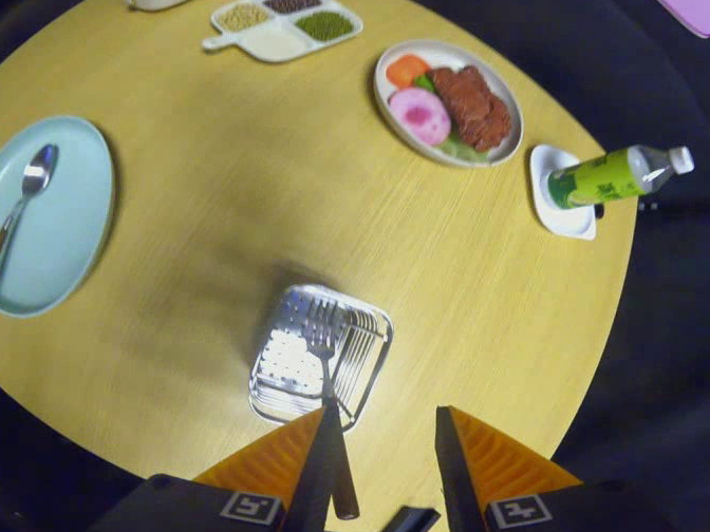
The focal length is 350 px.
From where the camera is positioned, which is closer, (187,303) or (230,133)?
(187,303)

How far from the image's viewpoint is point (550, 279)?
383 millimetres

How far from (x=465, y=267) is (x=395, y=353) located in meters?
0.13

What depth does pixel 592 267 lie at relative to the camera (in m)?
0.41

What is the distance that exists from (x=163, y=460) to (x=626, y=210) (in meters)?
0.77

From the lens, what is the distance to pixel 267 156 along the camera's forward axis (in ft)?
1.01

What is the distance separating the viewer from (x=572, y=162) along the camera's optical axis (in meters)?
0.41

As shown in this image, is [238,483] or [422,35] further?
[422,35]

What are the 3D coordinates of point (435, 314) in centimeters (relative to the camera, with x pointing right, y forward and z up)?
(7.9, 33.2, -5.4)

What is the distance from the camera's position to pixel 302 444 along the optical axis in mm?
111

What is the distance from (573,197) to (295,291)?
0.34 m

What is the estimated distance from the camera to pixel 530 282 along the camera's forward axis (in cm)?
37.2

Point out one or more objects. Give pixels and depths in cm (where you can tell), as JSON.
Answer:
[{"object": "round wooden table", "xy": [211, 193], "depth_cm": 29.1}, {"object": "light blue plate", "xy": [69, 234]}, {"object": "fork", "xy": [325, 357], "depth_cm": 28.6}, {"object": "small white dish", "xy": [561, 216], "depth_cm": 39.2}, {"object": "wooden-handled spoon", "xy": [15, 220]}, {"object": "wire cutlery holder", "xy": [373, 353]}]

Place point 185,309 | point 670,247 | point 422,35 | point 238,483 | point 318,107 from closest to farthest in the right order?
point 238,483
point 185,309
point 318,107
point 422,35
point 670,247

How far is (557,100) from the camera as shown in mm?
493

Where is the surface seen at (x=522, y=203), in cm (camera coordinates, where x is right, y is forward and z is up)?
(20.4, 38.6, 9.2)

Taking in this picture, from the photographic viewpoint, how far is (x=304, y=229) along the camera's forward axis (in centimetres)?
31.1

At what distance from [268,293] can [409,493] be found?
288 mm
